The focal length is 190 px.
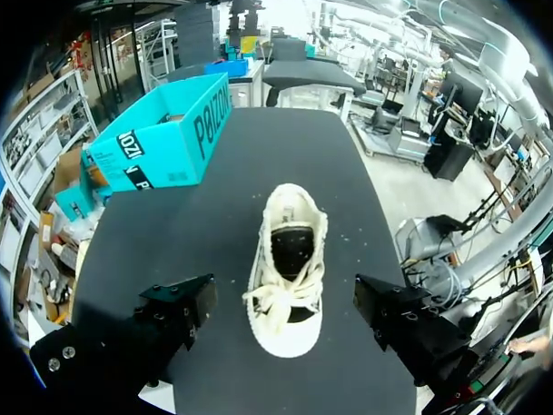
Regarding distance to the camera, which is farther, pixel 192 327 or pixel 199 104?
pixel 199 104

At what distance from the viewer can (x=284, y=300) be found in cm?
19.6

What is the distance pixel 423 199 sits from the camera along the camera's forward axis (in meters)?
1.473

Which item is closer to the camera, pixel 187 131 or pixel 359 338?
pixel 359 338

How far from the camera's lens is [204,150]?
16.17 inches

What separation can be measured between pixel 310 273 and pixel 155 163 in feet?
1.149

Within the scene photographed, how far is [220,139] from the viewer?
1.659 feet

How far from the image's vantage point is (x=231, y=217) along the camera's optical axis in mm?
344

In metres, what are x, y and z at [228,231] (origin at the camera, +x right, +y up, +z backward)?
(-0.084, -0.041, -0.327)

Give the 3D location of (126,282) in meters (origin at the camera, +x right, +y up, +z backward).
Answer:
(-0.268, -0.131, -0.244)

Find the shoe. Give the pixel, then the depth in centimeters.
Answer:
[288, 261], 23.4 centimeters

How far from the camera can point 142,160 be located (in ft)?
1.035

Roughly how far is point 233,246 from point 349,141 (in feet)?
1.525

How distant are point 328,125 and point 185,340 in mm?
668

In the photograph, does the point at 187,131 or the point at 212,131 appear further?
the point at 212,131

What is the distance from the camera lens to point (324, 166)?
449mm

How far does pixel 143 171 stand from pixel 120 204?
0.365 feet

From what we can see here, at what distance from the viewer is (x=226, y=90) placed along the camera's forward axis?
0.524 meters
